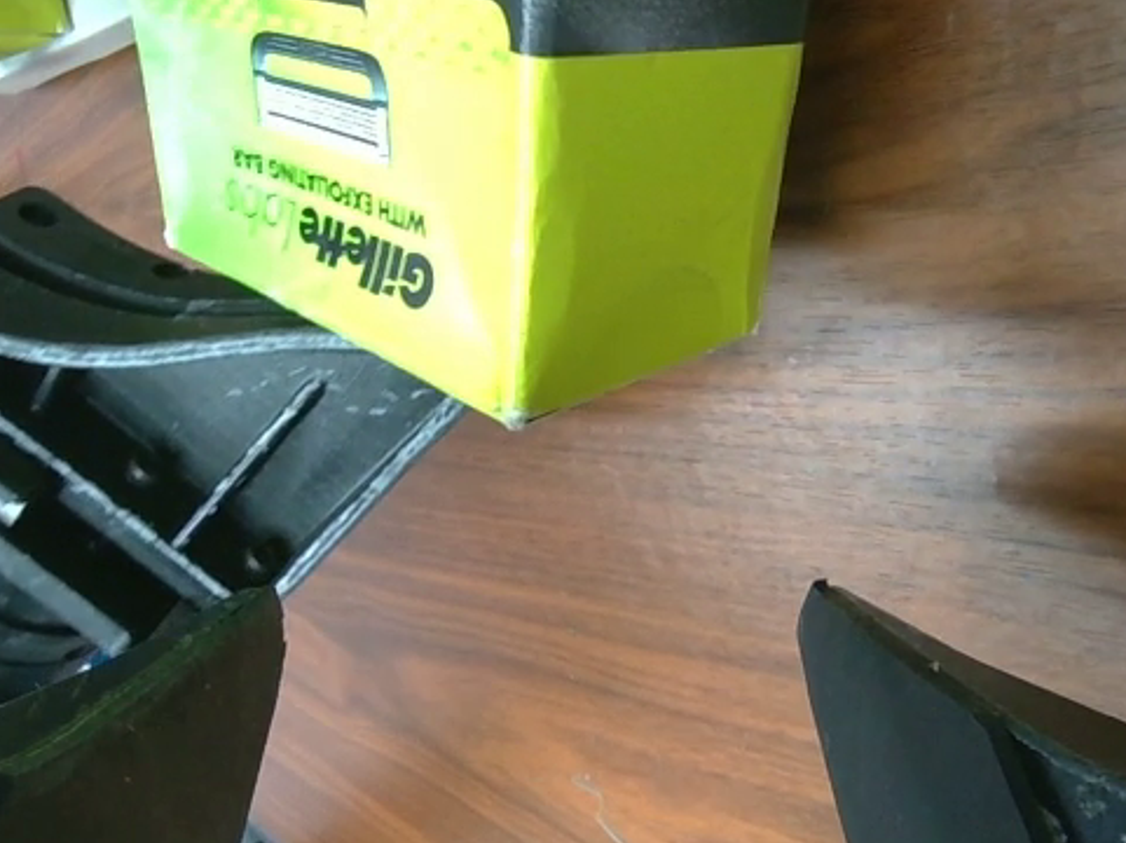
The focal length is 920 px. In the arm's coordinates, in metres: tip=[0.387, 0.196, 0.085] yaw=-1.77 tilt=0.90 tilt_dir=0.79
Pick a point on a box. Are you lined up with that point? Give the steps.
Box: pixel (485, 144)
Where the gripper would land if it went straight down: (784, 484)
Offset right in the picture ~ 0.004 m
Offset up in the picture ~ 0.071 m
Picture right, in the arm's axes = (cos(yaw), sin(yaw)) = (cos(-1.77), sin(-1.77)) = (-0.198, -0.980)
Picture up, in the arm's axes = (-sin(yaw), cos(yaw)) = (0.980, -0.198)
Move = offset right * picture right + offset up * picture up = 0.004 * (-0.198, -0.980) + 0.071 * (0.980, -0.198) = (0.069, -0.018) m
New position = tip + move = (0.387, 0.196) + (0.069, -0.018) = (0.456, 0.178) m
Length of the move = sqrt(0.069**2 + (-0.018)**2) = 0.071 m
Lined up (within 0.02 m)? 0.071 >= 0.02, so no
